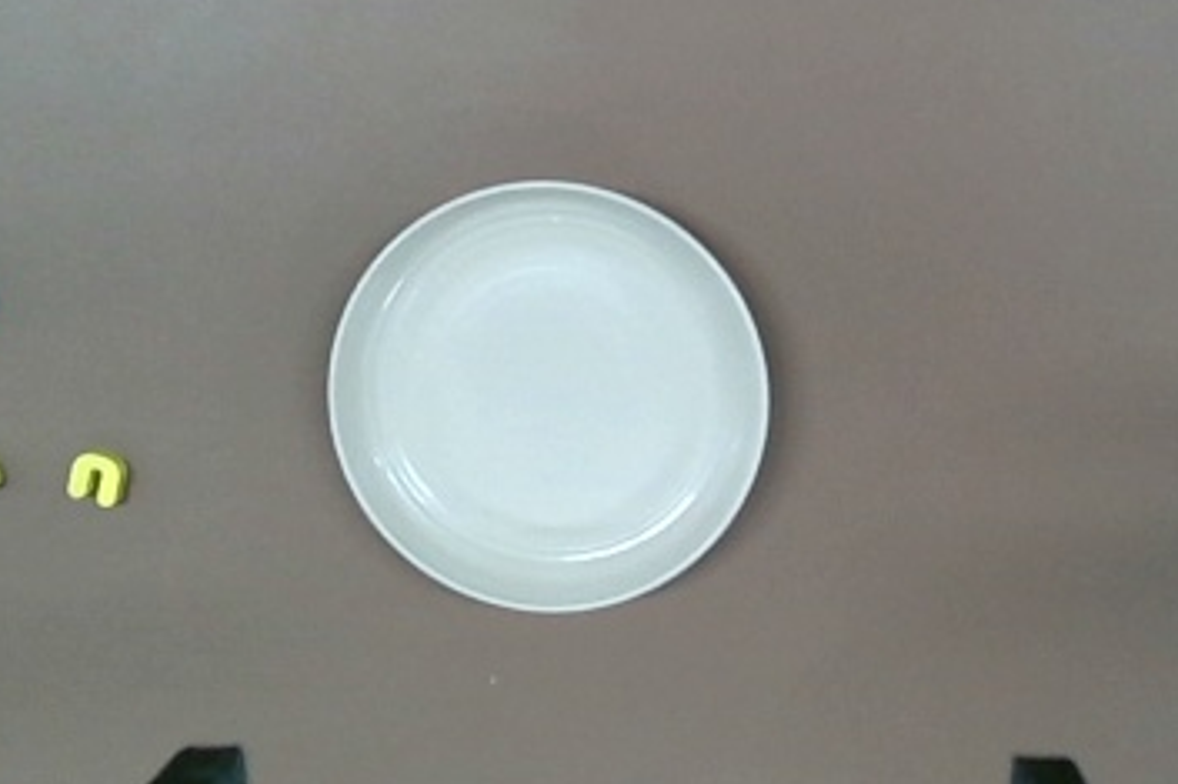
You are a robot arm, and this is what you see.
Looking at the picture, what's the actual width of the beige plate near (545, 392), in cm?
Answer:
Best guess: 20.0cm.
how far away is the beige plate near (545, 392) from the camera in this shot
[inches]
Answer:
It's roughly 23.7in from the lens.
